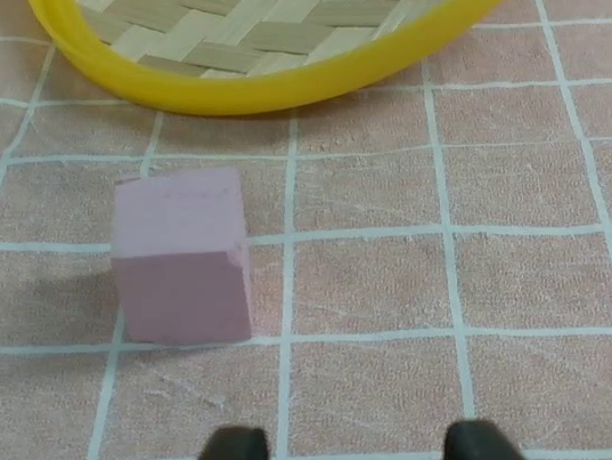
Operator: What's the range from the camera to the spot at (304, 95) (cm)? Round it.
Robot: 35 centimeters
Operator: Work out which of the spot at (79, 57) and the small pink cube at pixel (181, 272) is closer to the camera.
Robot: The small pink cube at pixel (181, 272)
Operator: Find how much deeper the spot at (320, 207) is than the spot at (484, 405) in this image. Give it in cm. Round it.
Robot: 6 centimeters
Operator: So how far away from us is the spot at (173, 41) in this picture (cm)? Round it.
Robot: 39 centimeters
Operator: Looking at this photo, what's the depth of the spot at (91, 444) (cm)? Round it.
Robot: 26 centimeters
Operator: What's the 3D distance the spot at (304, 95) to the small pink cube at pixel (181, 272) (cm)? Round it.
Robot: 10 centimeters
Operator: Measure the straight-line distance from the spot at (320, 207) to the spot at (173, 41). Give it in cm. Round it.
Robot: 11 centimeters
